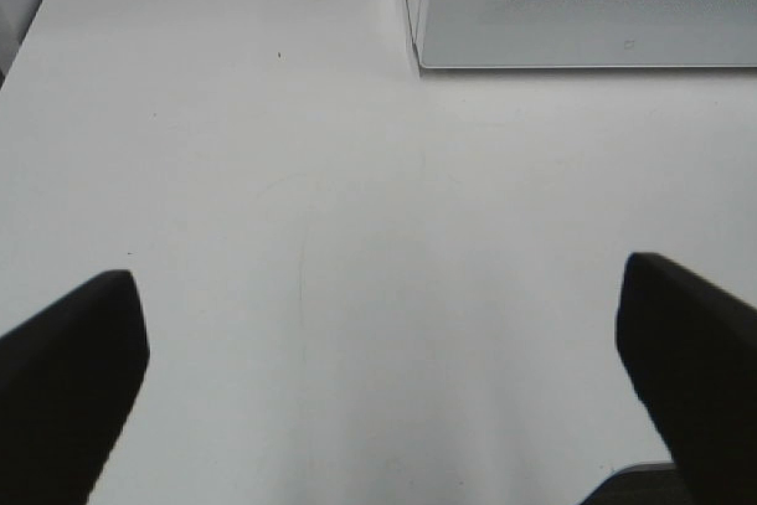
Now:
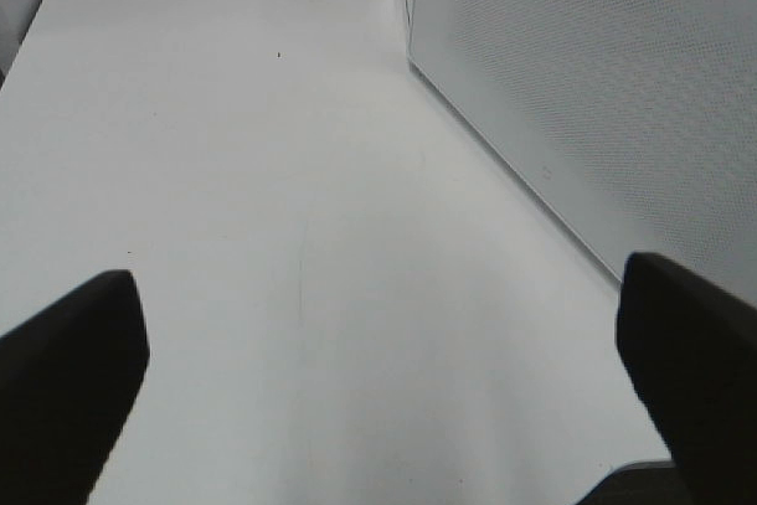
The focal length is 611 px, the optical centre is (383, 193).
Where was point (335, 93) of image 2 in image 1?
[335, 93]
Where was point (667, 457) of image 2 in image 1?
[667, 458]
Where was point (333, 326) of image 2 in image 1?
[333, 327]
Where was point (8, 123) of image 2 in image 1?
[7, 123]
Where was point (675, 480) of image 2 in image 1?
[676, 482]
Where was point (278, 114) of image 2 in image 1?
[278, 115]
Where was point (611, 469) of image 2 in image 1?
[612, 471]
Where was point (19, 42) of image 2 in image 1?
[18, 42]
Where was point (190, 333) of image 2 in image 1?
[190, 334]
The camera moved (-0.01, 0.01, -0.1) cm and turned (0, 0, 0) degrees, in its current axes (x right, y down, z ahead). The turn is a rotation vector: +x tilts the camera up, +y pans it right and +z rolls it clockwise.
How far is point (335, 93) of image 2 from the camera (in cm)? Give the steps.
Same point in image 1: (335, 93)
Lens distortion: small
Without the rotation = (335, 93) rotated by (0, 0, 0) degrees = (335, 93)
Shift in x = 335 − 335 = 0 px, too small to triangulate
Depth by eye ≈ 52.2 cm
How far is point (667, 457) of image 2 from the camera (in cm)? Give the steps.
Same point in image 1: (667, 458)
Lens distortion: small
Without the rotation = (667, 458) rotated by (0, 0, 0) degrees = (667, 458)
Shift in y = 458 − 457 = 1 px, too small to triangulate
Depth by eye ≈ 34.1 cm
